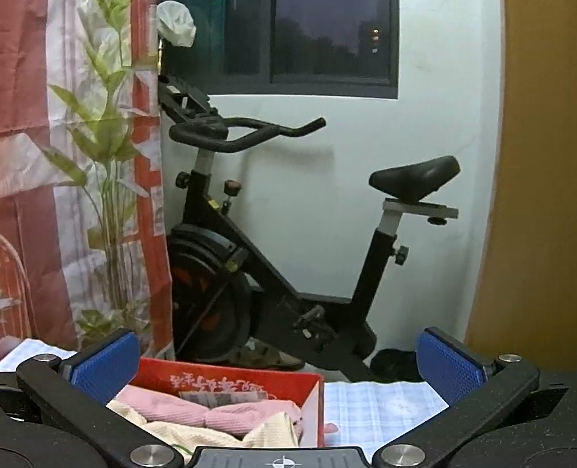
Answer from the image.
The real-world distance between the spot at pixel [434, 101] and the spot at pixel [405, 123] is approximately 12.1 cm.
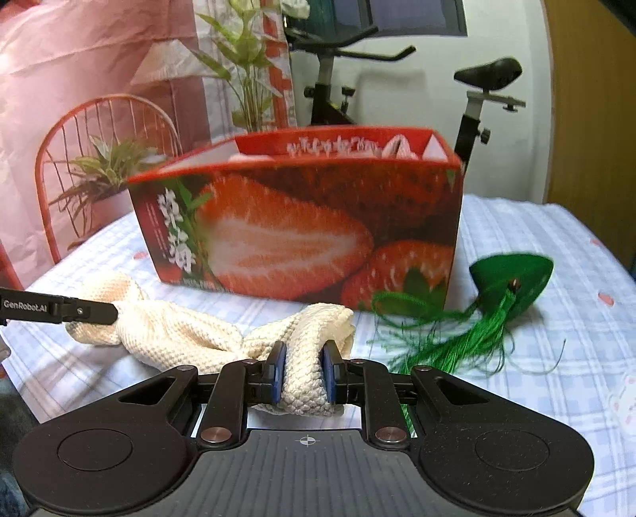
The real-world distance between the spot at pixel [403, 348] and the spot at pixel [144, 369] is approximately 20.5 cm.
